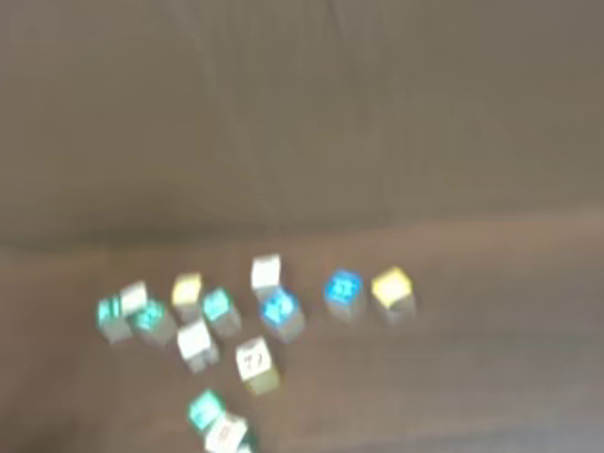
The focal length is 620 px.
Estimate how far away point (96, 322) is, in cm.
73.3
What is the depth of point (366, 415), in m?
0.542
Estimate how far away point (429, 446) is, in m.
0.506
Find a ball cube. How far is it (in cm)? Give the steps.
Position in the image: (255, 364)
Endpoints: (246, 342), (265, 390)
Apparent size = sqrt((265 - 246)^2 + (390 - 342)^2) = 52 px
Actual size: about 4.9 cm
Depth = focal length * actual size / apparent size = 620 * 4.9 / 52 = 58.4 cm
